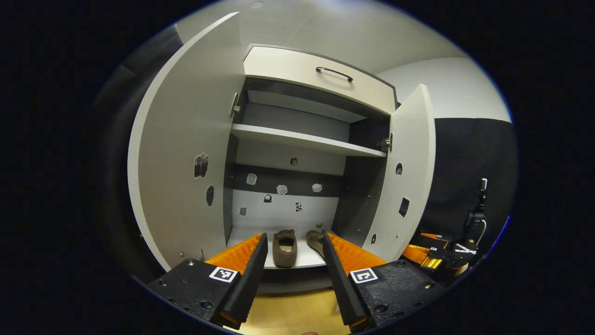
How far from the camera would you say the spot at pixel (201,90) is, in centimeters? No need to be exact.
13cm.
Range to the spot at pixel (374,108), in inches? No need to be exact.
15in.
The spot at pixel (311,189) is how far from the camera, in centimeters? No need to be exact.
64cm.
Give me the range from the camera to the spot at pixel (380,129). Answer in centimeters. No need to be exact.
46cm.
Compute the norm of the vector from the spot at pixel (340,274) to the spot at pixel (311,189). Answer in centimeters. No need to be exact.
57cm.
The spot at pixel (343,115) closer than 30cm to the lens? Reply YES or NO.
NO.
